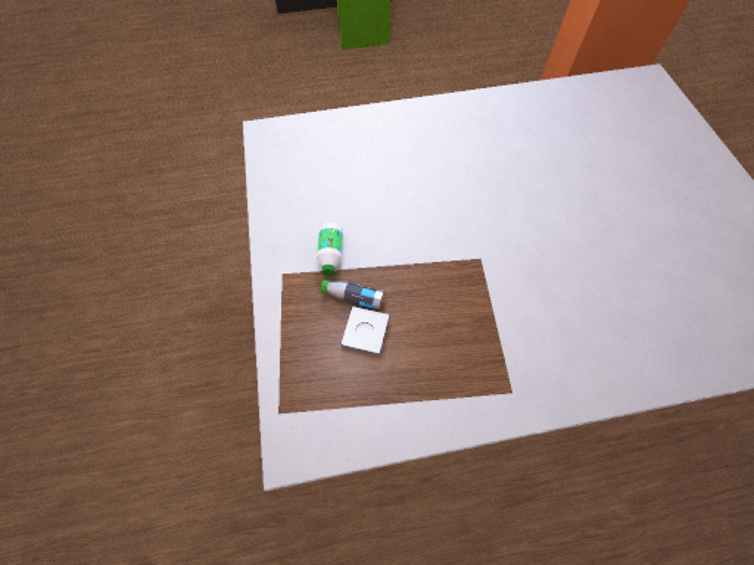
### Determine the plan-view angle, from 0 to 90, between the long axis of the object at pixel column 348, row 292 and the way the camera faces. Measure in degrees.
73 deg

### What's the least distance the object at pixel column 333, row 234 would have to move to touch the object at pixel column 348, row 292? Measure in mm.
15 mm

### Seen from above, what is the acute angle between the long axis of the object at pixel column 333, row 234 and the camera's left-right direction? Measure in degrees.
90 deg

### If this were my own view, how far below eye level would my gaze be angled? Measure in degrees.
62 deg

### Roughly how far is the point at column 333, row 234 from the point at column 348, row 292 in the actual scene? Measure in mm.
145 mm

